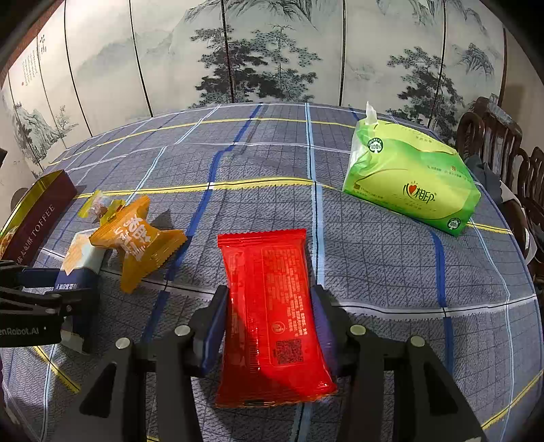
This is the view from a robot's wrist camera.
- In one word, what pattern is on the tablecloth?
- Plaid
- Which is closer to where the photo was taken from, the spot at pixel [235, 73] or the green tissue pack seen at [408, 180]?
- The green tissue pack seen at [408, 180] is in front.
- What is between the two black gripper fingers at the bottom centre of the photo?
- A shiny red packet
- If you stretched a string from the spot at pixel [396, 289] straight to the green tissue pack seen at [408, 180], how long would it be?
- It's about 8.9cm.
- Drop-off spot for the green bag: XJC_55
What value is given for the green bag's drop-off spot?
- XJC_55
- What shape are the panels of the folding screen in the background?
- Tall rectangles
